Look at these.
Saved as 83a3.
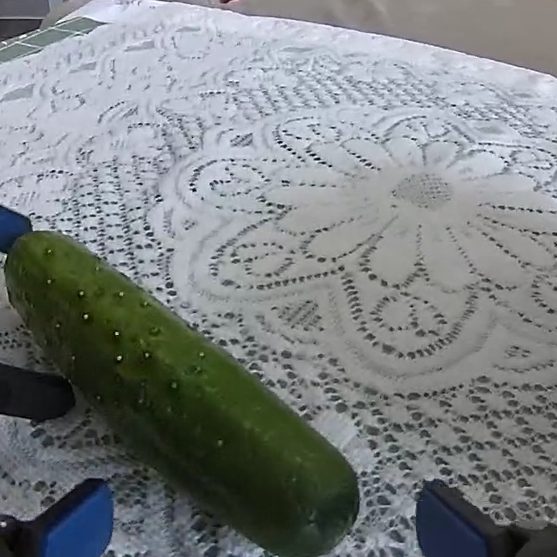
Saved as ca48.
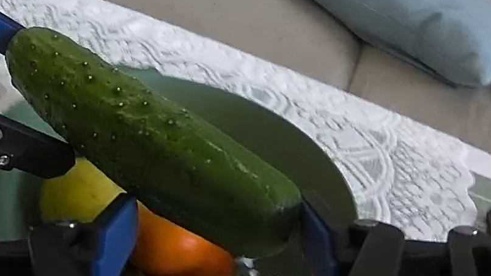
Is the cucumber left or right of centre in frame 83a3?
Left.
